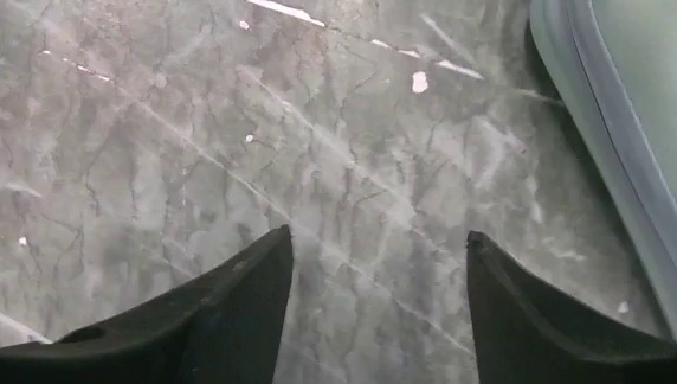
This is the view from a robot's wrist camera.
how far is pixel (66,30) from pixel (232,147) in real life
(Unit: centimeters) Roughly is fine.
It's about 6 cm.
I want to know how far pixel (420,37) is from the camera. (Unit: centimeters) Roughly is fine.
Close to 17 cm.
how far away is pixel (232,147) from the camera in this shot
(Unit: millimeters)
173 mm or so.
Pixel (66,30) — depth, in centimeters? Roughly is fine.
Roughly 16 cm from the viewpoint.
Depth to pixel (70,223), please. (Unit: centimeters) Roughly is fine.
Pixel (70,223) sits about 17 cm away.
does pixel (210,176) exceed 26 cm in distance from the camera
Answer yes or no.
No.
